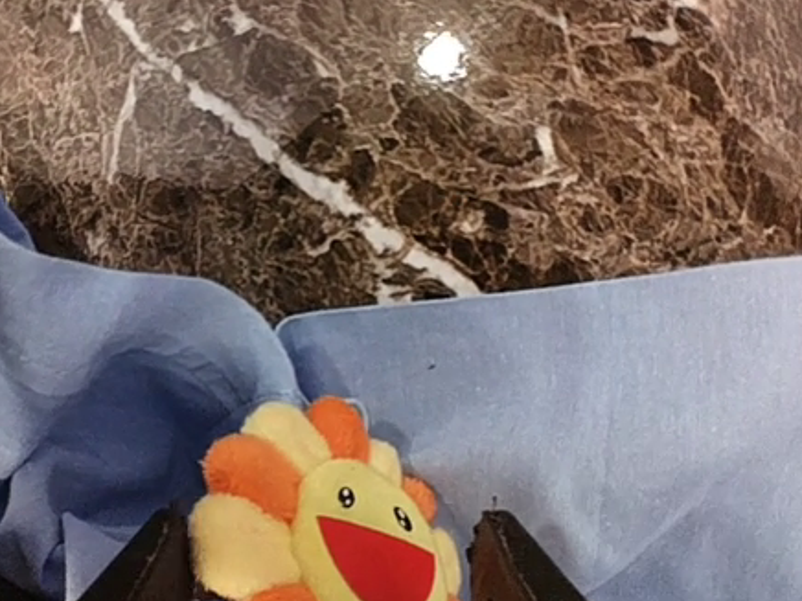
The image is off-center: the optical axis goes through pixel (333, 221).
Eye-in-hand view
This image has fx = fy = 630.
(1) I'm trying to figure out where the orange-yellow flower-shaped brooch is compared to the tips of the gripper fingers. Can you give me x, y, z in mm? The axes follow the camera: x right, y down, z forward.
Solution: [-3, 0, 3]
